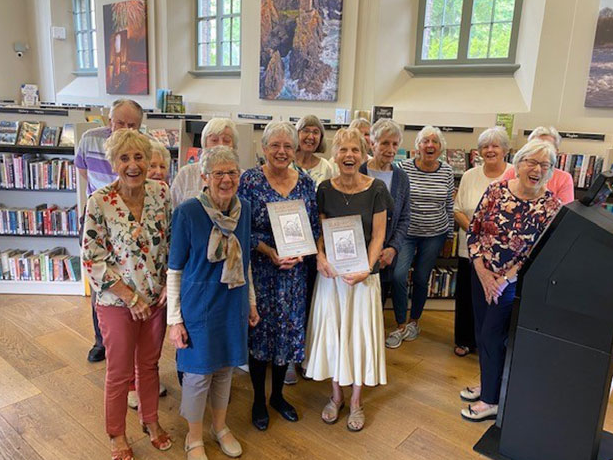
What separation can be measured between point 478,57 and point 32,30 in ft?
31.0

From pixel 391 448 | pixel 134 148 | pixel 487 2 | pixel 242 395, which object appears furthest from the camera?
pixel 487 2

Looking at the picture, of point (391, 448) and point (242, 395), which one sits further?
point (242, 395)

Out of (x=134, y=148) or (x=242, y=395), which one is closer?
(x=134, y=148)

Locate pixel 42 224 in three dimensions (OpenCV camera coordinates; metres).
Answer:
(-2.25, -0.05, 3.95)

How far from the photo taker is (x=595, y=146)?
3.83 metres

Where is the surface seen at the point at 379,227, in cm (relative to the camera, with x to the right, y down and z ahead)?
(37, -1, 231)

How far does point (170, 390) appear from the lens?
9.02 feet

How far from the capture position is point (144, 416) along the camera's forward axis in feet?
7.23

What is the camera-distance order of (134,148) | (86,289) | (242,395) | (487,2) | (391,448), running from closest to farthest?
(134,148) < (391,448) < (242,395) < (86,289) < (487,2)

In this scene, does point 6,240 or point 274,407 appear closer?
point 274,407

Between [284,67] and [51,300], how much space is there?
4014 mm

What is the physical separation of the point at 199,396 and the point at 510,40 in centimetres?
501

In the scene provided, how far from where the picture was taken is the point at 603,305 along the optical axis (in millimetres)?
1747

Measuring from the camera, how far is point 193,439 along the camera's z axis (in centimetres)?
214

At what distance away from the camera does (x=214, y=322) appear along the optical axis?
1931mm

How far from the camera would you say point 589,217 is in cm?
175

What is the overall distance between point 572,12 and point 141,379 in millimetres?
4694

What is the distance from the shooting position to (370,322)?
7.62ft

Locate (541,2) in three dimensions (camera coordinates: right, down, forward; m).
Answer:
(2.31, -2.24, 4.50)

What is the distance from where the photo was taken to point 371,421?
252cm

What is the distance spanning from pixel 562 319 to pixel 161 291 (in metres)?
1.68

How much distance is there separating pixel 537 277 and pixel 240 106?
5660 mm
